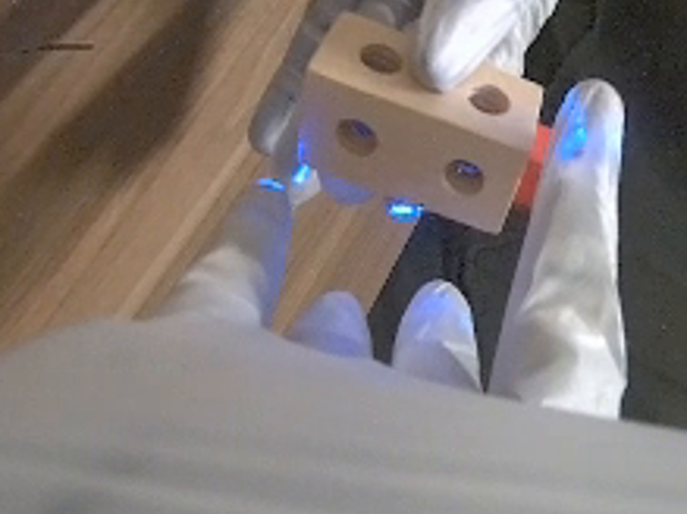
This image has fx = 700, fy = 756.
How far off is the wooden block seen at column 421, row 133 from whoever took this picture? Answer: 7.2 inches
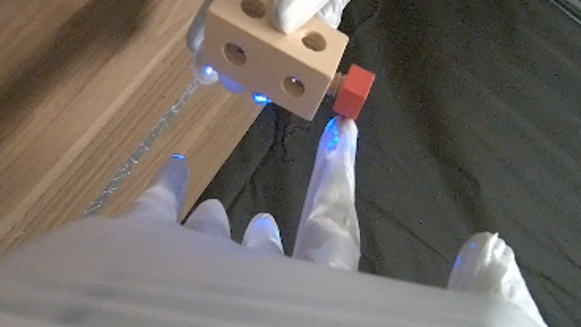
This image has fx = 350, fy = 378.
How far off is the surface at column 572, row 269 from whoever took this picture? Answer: 27.3 inches
